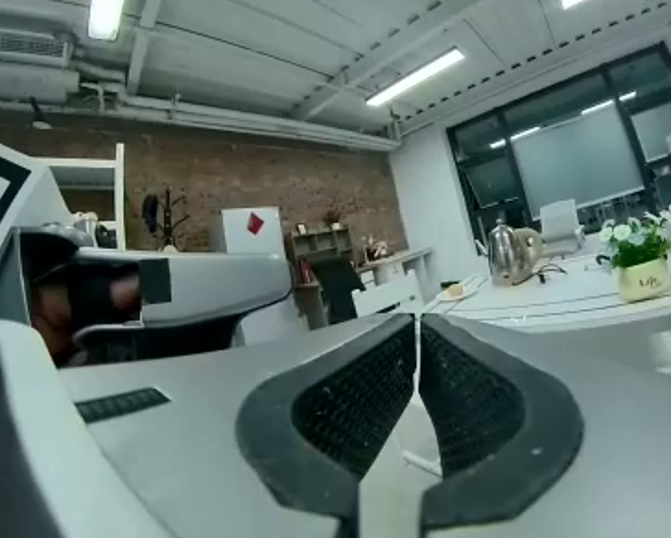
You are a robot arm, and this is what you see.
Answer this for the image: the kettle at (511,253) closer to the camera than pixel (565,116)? yes
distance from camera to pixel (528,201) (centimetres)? 327 cm
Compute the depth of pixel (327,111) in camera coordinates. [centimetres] 348 cm
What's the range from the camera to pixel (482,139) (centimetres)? 356 cm
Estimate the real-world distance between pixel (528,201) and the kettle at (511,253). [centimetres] 330 cm
